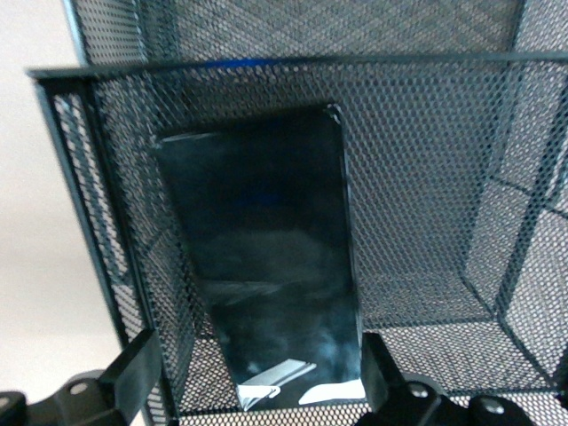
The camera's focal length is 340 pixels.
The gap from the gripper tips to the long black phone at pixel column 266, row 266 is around 0.038 m.
